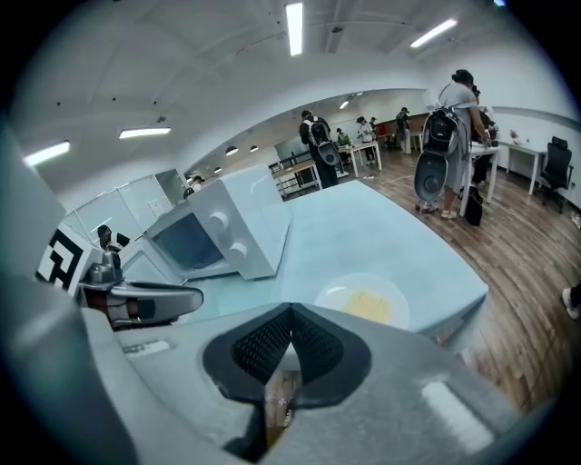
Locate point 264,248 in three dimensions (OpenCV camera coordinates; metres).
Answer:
(-0.062, 0.034, 0.303)

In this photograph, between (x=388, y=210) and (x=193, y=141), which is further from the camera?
(x=193, y=141)

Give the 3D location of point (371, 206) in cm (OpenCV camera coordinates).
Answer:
(29.1, -9.8, 45.5)

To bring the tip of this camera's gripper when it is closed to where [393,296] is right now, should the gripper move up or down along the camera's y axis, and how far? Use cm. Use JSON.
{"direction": "down", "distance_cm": 5.4}

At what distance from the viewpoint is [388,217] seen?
371mm

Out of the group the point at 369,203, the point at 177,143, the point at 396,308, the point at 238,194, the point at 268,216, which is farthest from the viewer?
the point at 177,143

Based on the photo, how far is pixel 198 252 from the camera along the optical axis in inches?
20.36

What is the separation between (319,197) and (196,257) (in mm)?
668

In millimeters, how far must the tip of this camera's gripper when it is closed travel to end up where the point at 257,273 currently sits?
238

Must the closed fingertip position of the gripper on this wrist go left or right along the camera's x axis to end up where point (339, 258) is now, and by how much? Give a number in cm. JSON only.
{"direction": "right", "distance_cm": 12.4}

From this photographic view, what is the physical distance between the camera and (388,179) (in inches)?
94.68

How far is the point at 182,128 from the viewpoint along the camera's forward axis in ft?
8.987

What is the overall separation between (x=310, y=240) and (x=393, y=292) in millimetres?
276

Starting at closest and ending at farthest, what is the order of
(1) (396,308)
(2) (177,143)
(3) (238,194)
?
(1) (396,308), (3) (238,194), (2) (177,143)

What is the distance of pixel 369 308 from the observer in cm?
19.1

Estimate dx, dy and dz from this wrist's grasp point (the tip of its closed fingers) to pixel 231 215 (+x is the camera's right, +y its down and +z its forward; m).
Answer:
(-0.109, -0.087, 0.140)

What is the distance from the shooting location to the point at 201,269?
41.9 cm

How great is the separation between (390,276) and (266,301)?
10.51 inches

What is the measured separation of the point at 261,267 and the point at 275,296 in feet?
0.243

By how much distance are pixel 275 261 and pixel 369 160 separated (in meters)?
5.066

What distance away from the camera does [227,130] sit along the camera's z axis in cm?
294.3

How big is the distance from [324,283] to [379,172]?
3.758 m

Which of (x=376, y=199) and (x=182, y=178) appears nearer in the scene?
(x=376, y=199)

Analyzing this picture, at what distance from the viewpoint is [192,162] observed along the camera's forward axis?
10.880ft

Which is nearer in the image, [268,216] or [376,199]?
[268,216]

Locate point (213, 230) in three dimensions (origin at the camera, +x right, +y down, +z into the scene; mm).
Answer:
(-156, -6, 251)

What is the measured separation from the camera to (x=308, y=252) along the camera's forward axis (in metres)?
0.384
